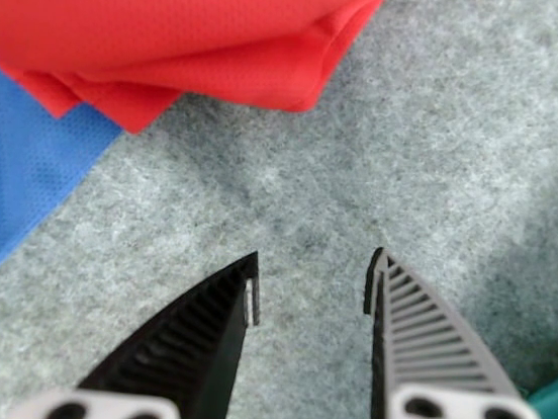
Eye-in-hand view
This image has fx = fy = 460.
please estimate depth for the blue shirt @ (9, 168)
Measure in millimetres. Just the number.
117
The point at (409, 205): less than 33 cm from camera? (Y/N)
Y
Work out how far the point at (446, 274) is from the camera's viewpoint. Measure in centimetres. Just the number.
14.3
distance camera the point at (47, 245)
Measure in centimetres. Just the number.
12.8
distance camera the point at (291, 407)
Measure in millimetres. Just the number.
153
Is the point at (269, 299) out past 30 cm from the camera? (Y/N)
N
